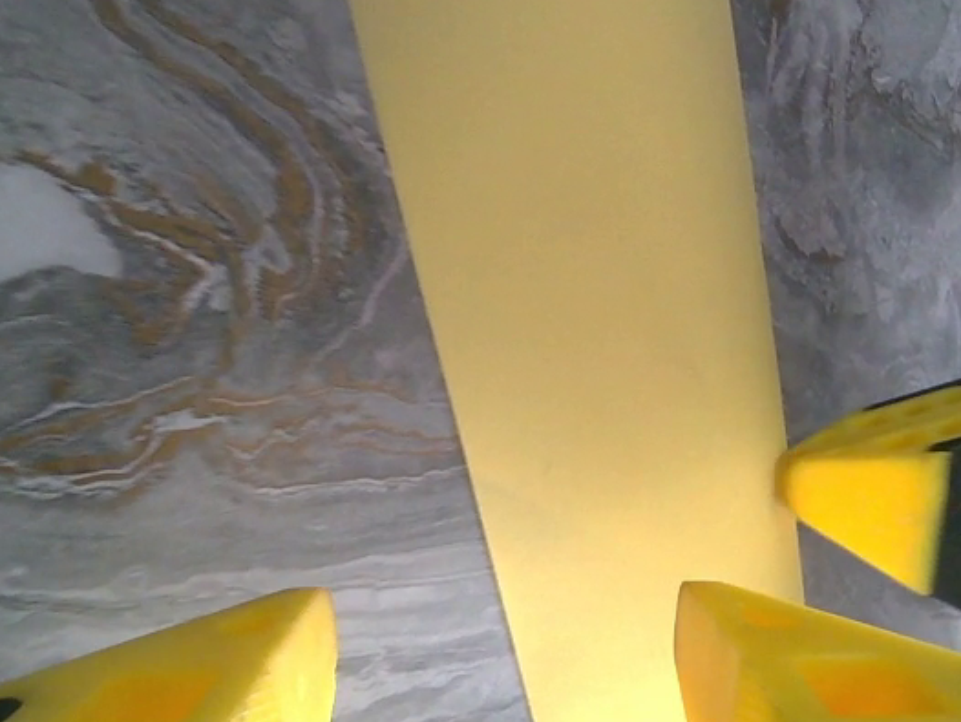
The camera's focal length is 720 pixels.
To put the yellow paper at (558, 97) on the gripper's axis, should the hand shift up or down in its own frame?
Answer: up
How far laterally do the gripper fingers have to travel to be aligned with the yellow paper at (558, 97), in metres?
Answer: 0.013 metres right
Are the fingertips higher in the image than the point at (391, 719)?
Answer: yes
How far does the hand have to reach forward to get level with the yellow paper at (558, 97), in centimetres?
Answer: 10.2 centimetres
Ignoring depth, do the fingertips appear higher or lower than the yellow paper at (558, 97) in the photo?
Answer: lower
